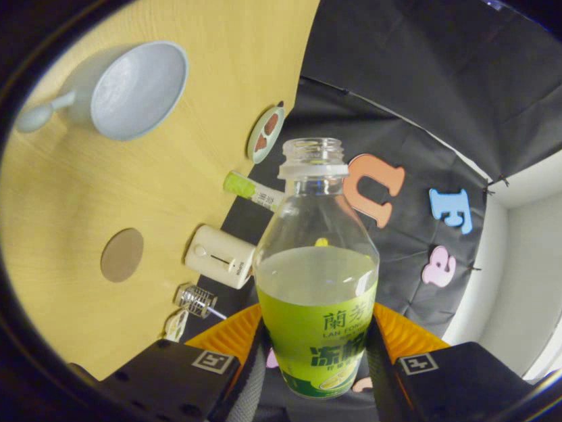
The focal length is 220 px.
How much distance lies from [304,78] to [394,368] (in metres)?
1.199

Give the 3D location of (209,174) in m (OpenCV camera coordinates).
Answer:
(-0.207, -0.118, 0.586)

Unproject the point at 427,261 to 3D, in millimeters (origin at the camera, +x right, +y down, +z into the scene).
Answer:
(697, 283, 849)

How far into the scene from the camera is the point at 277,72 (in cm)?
54.6

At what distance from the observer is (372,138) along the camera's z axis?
892 millimetres

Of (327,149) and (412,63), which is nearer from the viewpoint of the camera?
(327,149)

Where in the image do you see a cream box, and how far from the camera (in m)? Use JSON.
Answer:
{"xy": [219, 256], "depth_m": 0.491}

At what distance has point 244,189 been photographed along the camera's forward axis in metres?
0.576

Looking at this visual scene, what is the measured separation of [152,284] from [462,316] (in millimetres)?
1572

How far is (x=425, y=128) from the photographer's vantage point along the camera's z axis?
886 mm

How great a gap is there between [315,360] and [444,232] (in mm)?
1127

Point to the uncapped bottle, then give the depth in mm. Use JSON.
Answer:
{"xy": [315, 285], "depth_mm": 86}

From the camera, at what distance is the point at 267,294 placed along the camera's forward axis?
0.097 meters

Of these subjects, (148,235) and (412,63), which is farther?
(412,63)

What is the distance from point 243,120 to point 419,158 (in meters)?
0.867

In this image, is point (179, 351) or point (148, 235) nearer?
point (179, 351)

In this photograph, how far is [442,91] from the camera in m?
0.621

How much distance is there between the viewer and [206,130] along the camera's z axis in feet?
1.423

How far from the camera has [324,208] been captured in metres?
0.096
